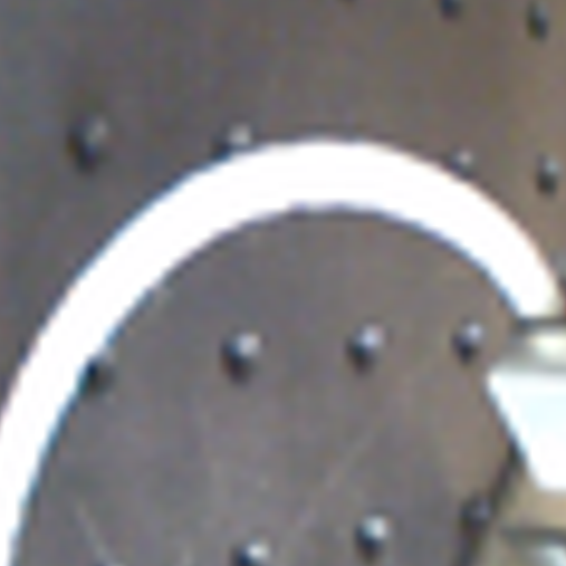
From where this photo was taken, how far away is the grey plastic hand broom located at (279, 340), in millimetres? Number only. grey plastic hand broom not found
What's the distance to the black pegboard located at (14, 43) from the camera position, in millimetres? Number only. 139
Check: the surface at (426, 436) nearer than 100 mm to camera? nope
